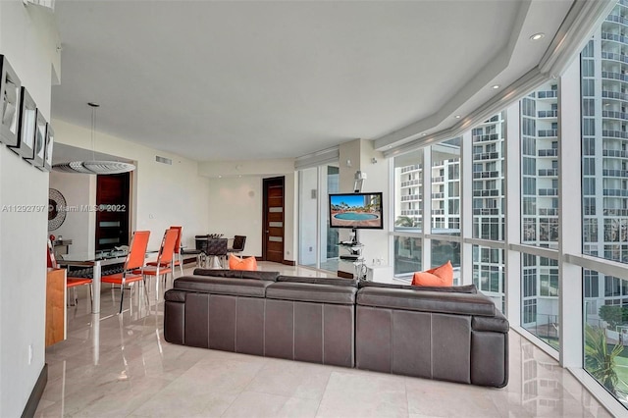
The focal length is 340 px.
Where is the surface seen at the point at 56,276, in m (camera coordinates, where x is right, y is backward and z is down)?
(-2.44, -3.23, 0.64)

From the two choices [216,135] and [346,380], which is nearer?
[346,380]

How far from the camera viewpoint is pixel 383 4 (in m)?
2.48

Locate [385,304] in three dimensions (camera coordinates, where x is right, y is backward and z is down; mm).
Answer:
(579, -2777, 779)

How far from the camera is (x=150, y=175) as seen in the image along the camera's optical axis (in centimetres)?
757

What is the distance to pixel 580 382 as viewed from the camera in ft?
8.89

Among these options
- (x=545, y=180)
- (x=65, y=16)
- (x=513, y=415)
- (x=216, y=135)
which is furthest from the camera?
(x=216, y=135)

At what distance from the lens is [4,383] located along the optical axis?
1.74 meters

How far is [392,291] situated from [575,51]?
233 cm

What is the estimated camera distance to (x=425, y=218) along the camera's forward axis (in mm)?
6180

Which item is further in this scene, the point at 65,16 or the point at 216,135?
the point at 216,135

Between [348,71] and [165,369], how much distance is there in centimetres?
333

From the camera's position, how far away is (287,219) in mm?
9055

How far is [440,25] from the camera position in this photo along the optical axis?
9.05ft

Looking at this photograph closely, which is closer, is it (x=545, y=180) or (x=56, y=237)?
(x=545, y=180)

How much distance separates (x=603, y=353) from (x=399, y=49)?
3.07m

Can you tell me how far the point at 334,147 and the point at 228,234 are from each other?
4.28 m

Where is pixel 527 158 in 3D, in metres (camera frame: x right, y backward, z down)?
(2.45, -3.92, -0.58)

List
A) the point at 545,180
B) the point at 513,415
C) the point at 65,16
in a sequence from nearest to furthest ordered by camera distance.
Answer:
1. the point at 513,415
2. the point at 65,16
3. the point at 545,180

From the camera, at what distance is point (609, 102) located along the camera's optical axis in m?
2.63

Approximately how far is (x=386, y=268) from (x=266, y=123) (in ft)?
10.5

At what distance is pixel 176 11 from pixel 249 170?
6754mm

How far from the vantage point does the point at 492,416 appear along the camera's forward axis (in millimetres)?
2234
